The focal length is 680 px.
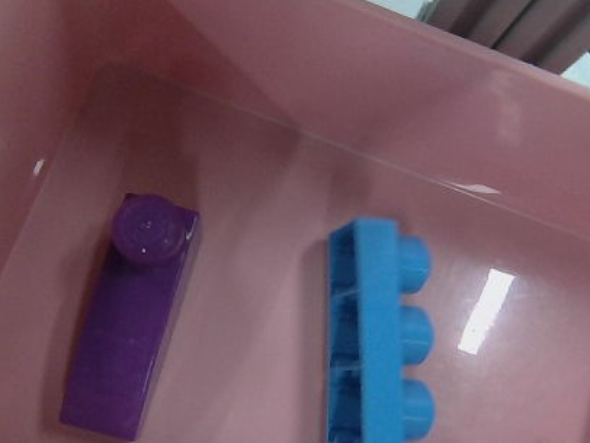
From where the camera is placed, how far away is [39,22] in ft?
0.832

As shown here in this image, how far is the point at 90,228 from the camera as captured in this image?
0.297 metres

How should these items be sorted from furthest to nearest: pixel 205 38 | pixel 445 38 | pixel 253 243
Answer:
pixel 253 243 > pixel 205 38 > pixel 445 38

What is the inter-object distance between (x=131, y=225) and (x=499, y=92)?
0.150 meters

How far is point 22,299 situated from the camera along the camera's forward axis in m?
0.286

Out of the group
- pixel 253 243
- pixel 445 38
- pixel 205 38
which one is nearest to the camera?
pixel 445 38

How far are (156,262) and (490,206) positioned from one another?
16.1cm

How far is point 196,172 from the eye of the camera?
0.310 meters

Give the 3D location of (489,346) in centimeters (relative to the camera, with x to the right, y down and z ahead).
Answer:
(9.0, 5.8, 31.0)

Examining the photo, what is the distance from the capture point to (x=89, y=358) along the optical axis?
267 millimetres

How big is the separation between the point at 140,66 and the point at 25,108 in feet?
0.226

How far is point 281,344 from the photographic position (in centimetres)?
29.7

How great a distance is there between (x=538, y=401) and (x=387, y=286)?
3.94 inches

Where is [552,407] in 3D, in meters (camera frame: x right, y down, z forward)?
(0.119, 0.086, 0.307)

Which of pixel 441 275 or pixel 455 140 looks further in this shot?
pixel 441 275

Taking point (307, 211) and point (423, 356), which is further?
point (307, 211)

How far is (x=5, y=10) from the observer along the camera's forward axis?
228 millimetres

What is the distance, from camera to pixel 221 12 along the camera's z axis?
0.865 feet

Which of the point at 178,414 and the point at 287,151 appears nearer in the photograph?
the point at 178,414

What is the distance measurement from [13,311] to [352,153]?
167 millimetres

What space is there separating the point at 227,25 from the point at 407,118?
8.3cm

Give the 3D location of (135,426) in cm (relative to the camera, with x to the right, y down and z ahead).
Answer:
(-6.4, 8.2, 26.6)

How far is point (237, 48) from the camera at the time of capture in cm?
28.2
